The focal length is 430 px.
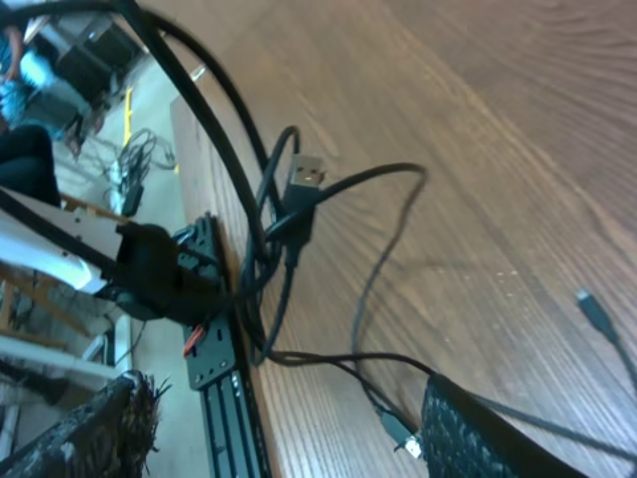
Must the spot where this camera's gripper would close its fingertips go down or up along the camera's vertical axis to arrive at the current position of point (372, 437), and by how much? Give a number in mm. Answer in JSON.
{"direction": "down", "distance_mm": 137}

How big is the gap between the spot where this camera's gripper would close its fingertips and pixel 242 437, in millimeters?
372

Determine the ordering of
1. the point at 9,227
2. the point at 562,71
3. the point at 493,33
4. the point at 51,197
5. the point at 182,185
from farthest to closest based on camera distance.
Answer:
1. the point at 51,197
2. the point at 182,185
3. the point at 493,33
4. the point at 562,71
5. the point at 9,227

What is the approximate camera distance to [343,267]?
0.47m

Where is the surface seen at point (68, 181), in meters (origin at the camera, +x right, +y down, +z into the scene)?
(-1.699, -0.391, 2.814)

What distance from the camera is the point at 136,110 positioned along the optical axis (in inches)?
125.84

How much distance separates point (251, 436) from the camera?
41.8cm

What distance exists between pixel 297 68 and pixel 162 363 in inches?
56.53

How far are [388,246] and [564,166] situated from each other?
0.569 feet

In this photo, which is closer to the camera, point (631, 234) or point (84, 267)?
point (631, 234)

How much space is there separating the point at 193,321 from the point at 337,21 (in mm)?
520

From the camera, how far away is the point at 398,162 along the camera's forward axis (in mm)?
495

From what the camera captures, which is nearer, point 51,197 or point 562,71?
point 562,71

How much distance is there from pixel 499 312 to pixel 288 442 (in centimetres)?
22.9

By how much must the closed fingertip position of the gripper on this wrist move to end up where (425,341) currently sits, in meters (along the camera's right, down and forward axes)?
(0.100, 0.057, 0.293)

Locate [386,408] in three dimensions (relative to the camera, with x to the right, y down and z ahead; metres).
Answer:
(0.059, 0.148, 0.380)

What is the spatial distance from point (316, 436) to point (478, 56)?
0.45 metres

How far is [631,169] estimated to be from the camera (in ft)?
1.19

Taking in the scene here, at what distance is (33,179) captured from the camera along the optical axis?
1650mm

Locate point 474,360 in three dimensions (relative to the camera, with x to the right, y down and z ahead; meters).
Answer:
(0.127, 0.100, 0.360)

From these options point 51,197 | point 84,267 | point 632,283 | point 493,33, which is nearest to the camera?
point 632,283

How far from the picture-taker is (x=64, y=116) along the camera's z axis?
11.027 feet

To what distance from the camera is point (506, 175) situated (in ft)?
1.37

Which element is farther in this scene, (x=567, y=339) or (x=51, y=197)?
(x=51, y=197)

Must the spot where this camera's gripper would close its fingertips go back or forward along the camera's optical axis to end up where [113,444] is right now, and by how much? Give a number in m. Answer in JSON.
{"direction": "back", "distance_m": 0.022}

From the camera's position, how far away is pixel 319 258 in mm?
495

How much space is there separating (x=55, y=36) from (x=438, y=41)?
12.072 feet
